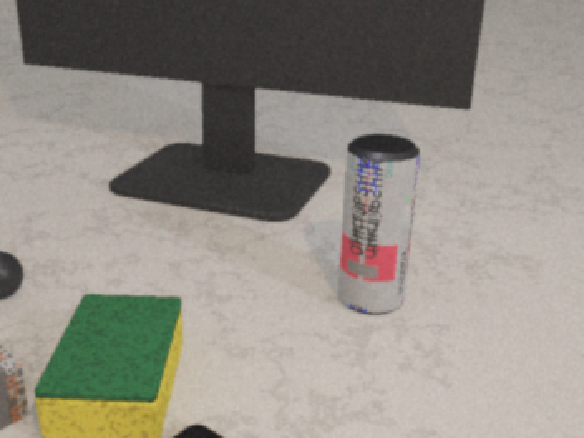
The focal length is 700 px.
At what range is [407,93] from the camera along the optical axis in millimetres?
693

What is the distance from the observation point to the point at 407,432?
0.438 meters

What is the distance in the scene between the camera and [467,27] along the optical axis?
0.651 m

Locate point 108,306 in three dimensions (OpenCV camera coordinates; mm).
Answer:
(-128, 61, 484)

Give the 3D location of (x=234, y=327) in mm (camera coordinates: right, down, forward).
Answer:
(-44, 83, 535)

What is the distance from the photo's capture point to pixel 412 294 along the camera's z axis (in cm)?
58.9

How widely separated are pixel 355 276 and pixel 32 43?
1.674 ft

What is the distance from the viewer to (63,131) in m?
0.958

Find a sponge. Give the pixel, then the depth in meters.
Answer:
(111, 370), 0.419 meters

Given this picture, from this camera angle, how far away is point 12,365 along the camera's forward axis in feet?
1.362

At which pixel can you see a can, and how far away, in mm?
[377, 223], 520 mm

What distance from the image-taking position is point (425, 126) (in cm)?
101.4

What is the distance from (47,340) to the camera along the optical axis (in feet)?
1.672
